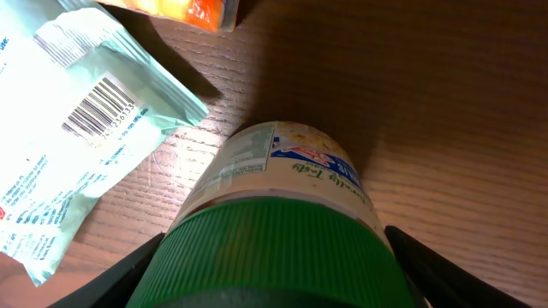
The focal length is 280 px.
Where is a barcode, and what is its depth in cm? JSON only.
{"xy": [105, 107], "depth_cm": 9.5}
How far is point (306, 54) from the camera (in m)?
0.107
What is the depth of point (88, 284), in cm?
6.2
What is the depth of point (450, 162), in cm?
12.0
